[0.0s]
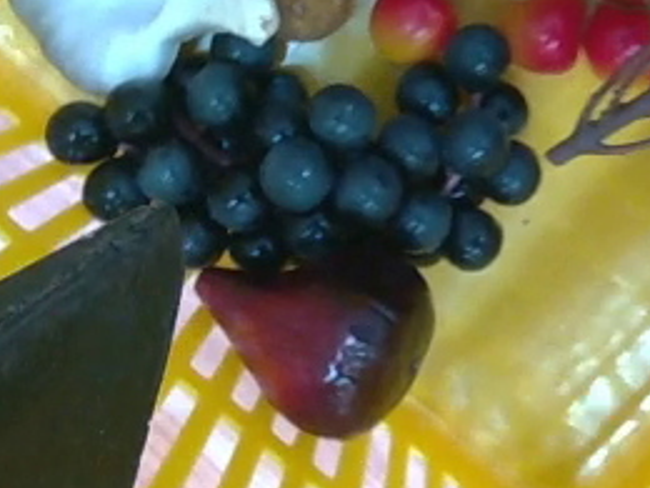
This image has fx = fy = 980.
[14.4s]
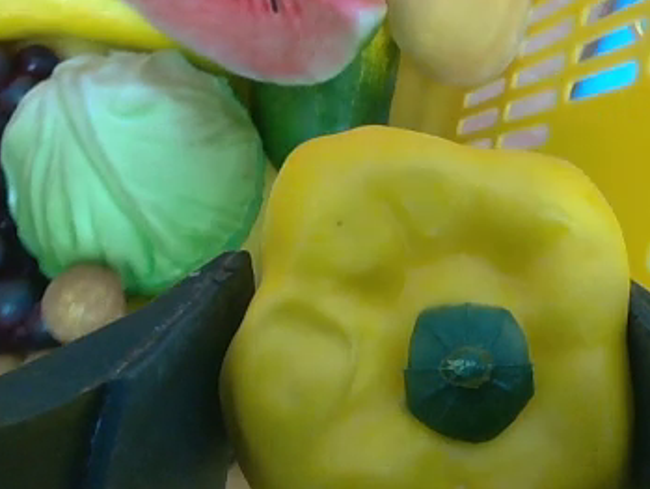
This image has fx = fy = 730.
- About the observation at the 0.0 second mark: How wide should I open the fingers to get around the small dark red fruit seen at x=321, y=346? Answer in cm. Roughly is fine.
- I'd estimate 5 cm.
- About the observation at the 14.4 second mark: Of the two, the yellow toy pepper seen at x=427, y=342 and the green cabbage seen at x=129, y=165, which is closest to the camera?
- The closer one is the yellow toy pepper.
